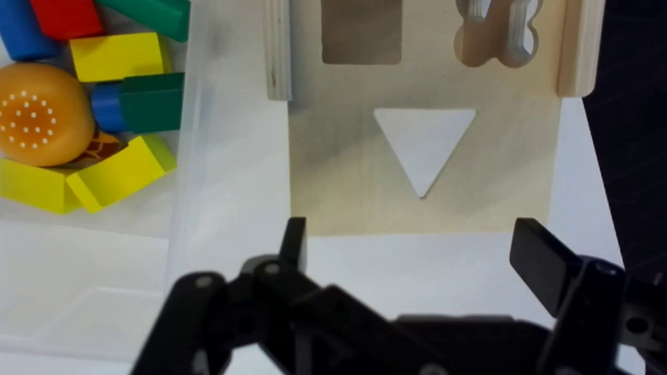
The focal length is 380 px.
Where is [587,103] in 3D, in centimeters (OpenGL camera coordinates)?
(70.2, 23.9, -107.0)

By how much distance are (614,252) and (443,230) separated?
24.4 cm

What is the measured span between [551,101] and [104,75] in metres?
0.270

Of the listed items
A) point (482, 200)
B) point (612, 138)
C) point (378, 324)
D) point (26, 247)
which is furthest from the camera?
point (612, 138)

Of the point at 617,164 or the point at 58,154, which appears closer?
the point at 58,154

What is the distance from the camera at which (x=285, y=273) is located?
0.113 m

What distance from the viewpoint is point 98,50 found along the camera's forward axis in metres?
0.254

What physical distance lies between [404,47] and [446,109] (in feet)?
0.109

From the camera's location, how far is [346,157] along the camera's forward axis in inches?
6.85

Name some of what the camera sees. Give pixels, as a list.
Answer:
- clear plastic bin [180, 198]

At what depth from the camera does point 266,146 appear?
0.287m

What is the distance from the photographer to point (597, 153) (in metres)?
1.110

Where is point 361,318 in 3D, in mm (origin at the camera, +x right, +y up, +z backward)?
(6, -29, -87)

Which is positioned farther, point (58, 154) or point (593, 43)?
point (58, 154)

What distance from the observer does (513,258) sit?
0.520ft

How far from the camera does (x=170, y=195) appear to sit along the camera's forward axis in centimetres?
28.9

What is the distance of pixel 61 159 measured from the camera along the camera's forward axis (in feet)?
0.848

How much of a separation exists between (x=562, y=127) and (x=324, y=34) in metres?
0.235
